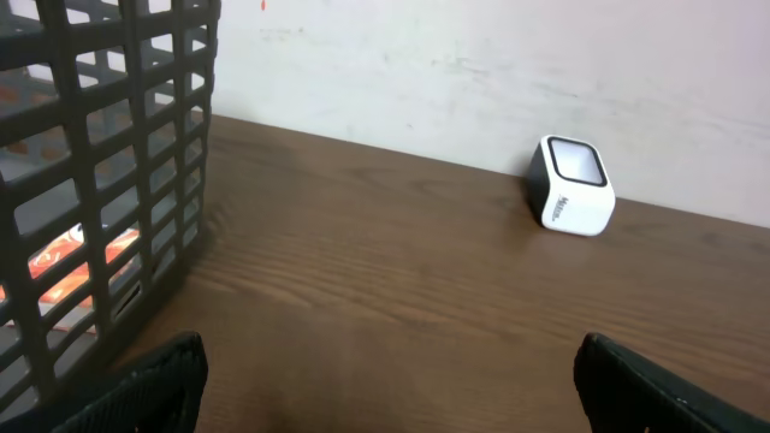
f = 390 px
- the basket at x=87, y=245 offset left or right of the fingertips: Left by 14cm
- tool tip to the basket along axis: 8cm
